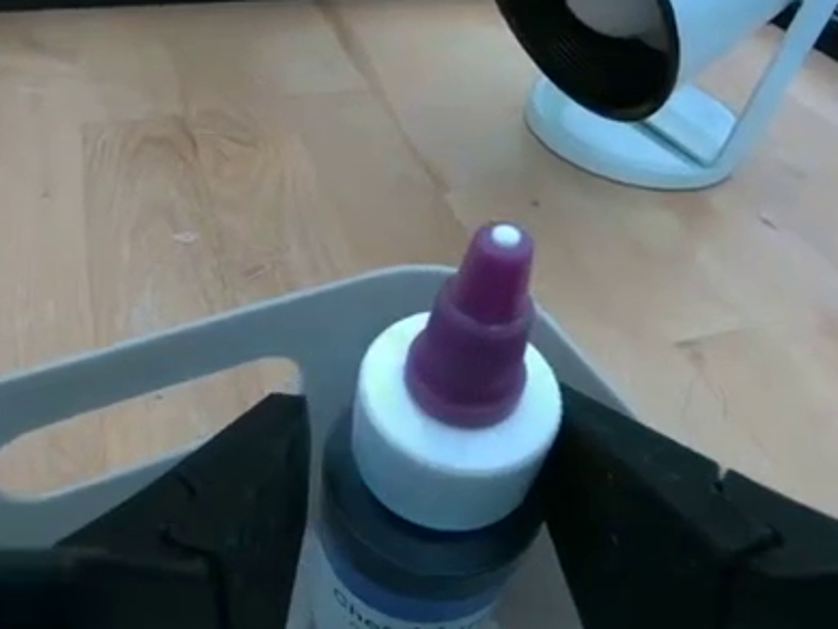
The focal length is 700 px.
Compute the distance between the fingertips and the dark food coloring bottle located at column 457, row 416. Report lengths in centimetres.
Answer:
2.7 cm
